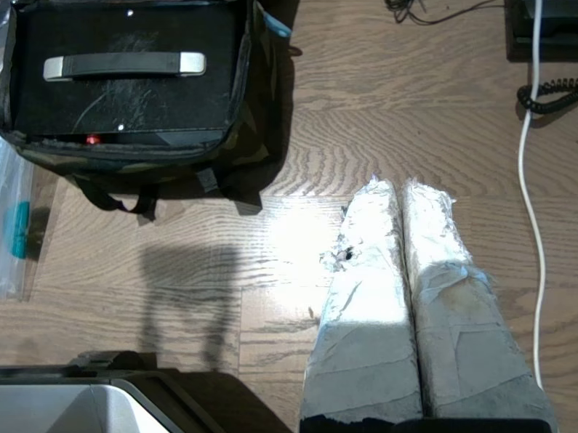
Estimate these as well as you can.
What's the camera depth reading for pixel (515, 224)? Approximately 0.643 metres
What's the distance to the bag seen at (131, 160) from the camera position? Approximately 0.584 metres
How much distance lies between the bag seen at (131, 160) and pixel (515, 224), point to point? Approximately 0.521 metres
